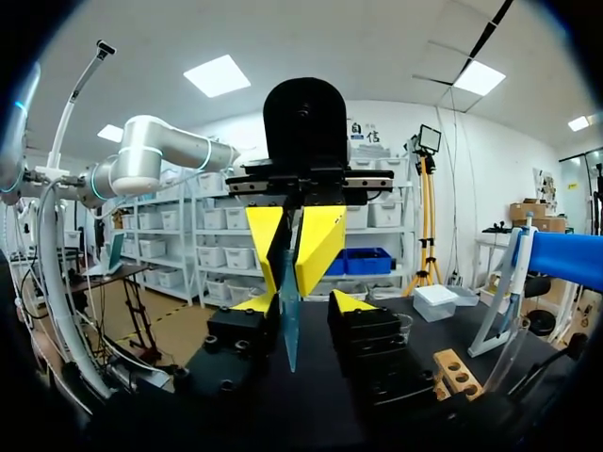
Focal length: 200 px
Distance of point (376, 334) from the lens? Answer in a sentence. The distance from the camera to point (376, 334) comes out to 0.07 m.
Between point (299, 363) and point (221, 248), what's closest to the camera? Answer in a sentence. Checking point (299, 363) against point (221, 248), the one with less depth is point (299, 363).
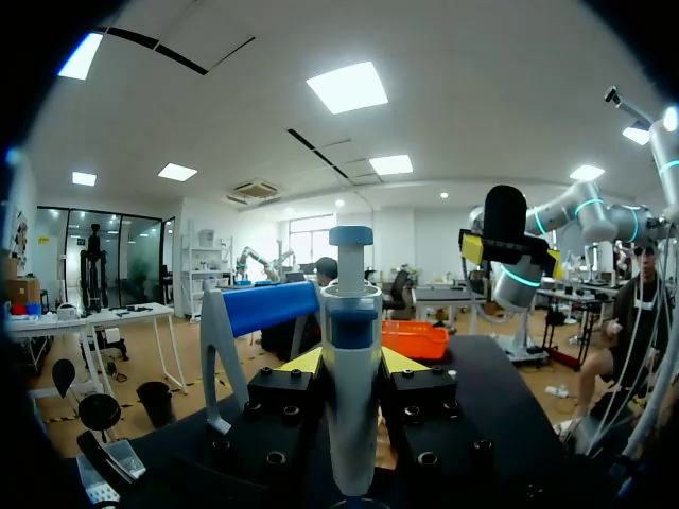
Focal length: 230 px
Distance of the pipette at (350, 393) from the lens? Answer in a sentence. The distance from the camera to the pipette at (350, 393) comes out to 0.08 m.
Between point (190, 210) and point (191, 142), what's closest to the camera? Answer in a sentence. Checking point (190, 210) against point (191, 142), the one with less depth is point (191, 142).
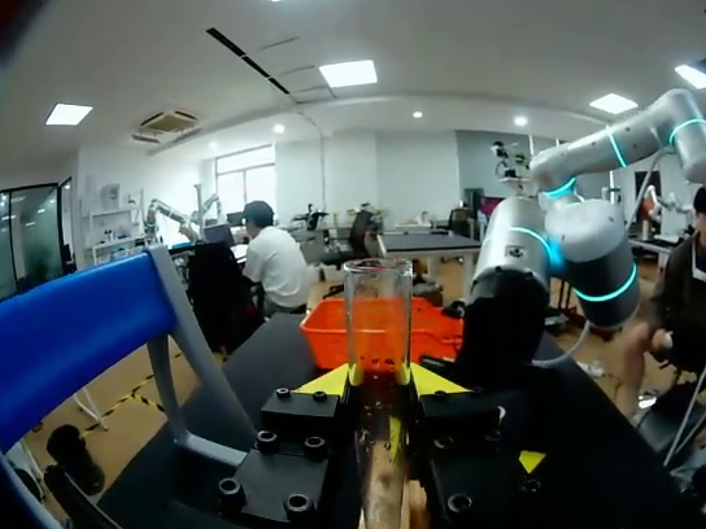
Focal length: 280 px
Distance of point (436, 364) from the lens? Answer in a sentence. The distance from the camera to point (436, 364) comes out to 0.23 m.
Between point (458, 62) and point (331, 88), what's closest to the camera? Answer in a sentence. Checking point (458, 62) against point (331, 88), the one with less depth is point (458, 62).
